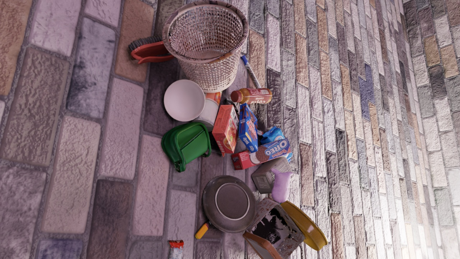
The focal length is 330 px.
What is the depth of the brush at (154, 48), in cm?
92.5
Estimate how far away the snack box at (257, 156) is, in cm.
110.8
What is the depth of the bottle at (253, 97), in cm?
117.3
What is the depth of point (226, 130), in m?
0.999
